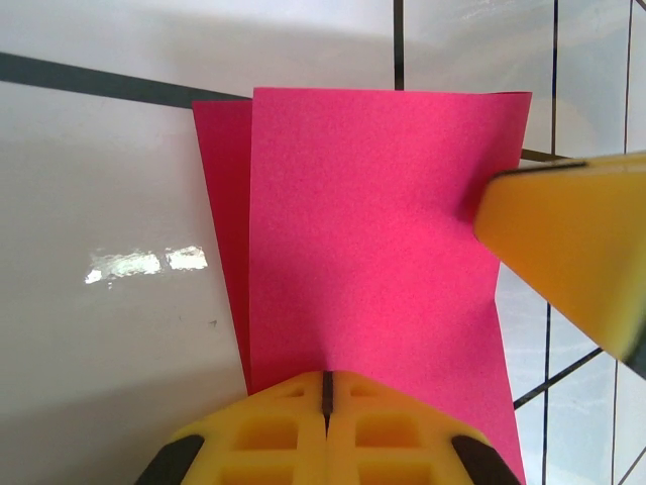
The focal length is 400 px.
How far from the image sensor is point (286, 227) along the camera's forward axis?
8.2cm

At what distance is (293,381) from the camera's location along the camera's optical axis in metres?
0.084

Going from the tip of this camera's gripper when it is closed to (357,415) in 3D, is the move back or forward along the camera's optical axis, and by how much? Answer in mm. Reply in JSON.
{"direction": "back", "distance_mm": 24}

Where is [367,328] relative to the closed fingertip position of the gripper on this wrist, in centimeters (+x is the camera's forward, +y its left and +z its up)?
(0.4, -1.0, 1.4)

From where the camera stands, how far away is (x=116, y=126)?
6.5 centimetres

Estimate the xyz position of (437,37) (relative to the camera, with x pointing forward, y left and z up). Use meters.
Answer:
(0.116, -0.034, 0.061)

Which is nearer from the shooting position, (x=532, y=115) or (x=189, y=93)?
(x=189, y=93)

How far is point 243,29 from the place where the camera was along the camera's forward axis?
0.078m

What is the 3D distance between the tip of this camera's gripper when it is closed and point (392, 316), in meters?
0.024

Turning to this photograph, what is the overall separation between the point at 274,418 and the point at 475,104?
0.274 feet

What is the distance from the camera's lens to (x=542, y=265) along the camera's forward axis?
7.9 cm

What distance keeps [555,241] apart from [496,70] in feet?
0.283

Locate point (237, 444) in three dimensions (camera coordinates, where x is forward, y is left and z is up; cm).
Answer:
(6.5, 1.4, -3.3)

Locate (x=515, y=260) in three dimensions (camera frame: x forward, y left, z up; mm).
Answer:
(84, -41, -3)

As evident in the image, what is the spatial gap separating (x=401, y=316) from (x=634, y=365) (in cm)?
4.9

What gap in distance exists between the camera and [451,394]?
0.400ft

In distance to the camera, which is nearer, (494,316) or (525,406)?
(494,316)

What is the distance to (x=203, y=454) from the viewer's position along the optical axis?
0.059 m

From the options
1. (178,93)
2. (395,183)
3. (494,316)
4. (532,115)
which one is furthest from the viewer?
(532,115)

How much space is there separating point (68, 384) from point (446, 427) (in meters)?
0.061

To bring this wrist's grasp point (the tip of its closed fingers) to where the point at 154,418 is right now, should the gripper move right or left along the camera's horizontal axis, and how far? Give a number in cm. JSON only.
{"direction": "left", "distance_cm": 3.1}

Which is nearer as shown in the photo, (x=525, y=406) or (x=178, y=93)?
(x=178, y=93)

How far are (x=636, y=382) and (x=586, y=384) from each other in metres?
0.096

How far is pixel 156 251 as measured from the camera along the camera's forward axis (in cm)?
7.0

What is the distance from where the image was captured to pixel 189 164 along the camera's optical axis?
73mm

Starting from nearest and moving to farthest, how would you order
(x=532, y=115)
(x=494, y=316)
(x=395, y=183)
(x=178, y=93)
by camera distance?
(x=178, y=93)
(x=395, y=183)
(x=494, y=316)
(x=532, y=115)

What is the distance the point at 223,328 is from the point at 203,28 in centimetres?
5.7
